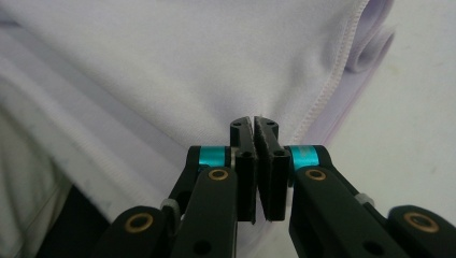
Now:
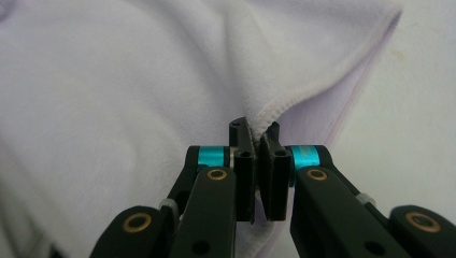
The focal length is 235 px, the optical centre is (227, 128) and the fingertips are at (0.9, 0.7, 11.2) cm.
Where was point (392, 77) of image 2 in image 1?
[387, 86]
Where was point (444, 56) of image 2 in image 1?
[429, 74]
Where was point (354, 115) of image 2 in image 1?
[355, 112]
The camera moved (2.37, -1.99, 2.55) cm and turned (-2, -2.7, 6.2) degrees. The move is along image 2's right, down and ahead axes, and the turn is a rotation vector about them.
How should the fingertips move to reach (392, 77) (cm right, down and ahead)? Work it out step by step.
Match in image 1: (387, 86)
Lens distortion: small
Without the rotation = (387, 86) rotated by (2, 2.7, -6.2) degrees = (399, 57)
Shift in y = 57 - 77 = -20 px
Pixels from centre = 57 - 128 = -71 px
Depth = (focal length * move down - pixels from centre * move ahead) / shift = (235 * (-1.99) - (-71) * 2.55) / (-20) = (-467.65 - (-181.05)) / (-20) = -286.6 / (-20) = 14.3 cm
Right of the camera = (x - centre x) * depth / focal length = (392 - 227) * 14.3 / 235 = 10.0 cm
Down from the camera = (y - centre y) * depth / focal length = (77 - 128) * 14.3 / 235 = -3.1 cm
Offset = (right, down, depth) - fingertips = (10.0, -3.1, 14.3) - (0.9, 0.7, 11.2) = (9.1, -3.8, 3.1) cm
Between the fingers? no
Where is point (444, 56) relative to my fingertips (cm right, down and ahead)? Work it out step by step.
Match in image 1: (429, 74)
Lens distortion: small
Without the rotation = (429, 74) rotated by (2, 2.7, -6.2) degrees = (443, 39)
Shift in y = 39 - 56 = -17 px
Pixels from centre = 39 - 128 = -89 px
Depth = (focal length * move down - pixels from centre * move ahead) / shift = (235 * (-1.99) - (-89) * 2.55) / (-17) = (-467.65 - (-226.95)) / (-17) = -240.7 / (-17) = 14.2 cm
Right of the camera = (x - centre x) * depth / focal length = (444 - 227) * 14.2 / 235 = 13.1 cm
Down from the camera = (y - centre y) * depth / focal length = (56 - 128) * 14.2 / 235 = -4.4 cm
Offset = (right, down, depth) - fingertips = (13.1, -4.4, 14.2) - (0.9, 0.7, 11.2) = (12.2, -5.1, 3.0) cm
Between the fingers? no
